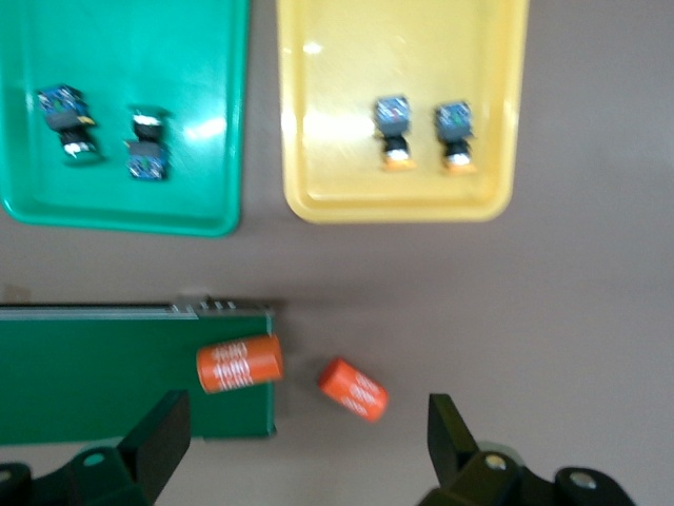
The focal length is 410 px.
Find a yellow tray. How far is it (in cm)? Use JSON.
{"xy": [352, 53], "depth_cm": 45.8}
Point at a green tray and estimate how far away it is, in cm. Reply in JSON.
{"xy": [172, 55], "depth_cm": 44.2}
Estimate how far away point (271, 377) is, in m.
0.444
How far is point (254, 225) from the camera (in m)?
0.490
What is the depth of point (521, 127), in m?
0.494
